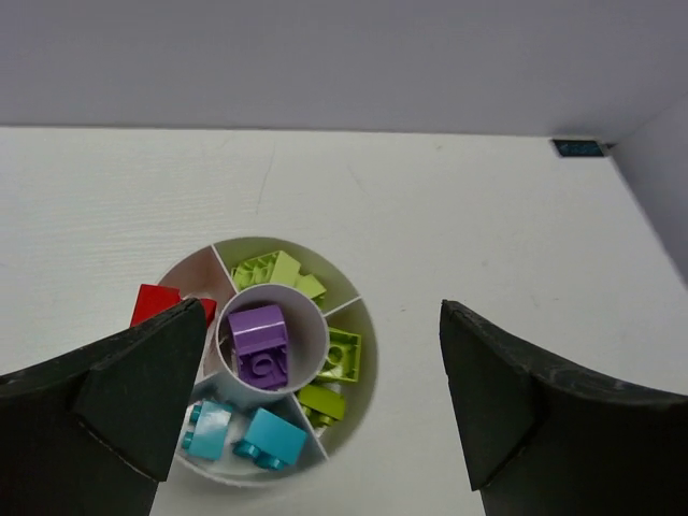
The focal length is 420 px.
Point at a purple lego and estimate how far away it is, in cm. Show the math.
Position in the image: (259, 328)
Opposite edges: (235, 353), (286, 344)
Apparent size = √((286 - 235)² + (353 - 344)²) = 52 px
Real size ≈ 3.1 cm
Distance = focal length × real size / apparent size = 420 × 3.1 / 52 = 25.0 cm
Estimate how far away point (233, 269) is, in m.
0.292
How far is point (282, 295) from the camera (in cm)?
24.9
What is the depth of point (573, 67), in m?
0.477
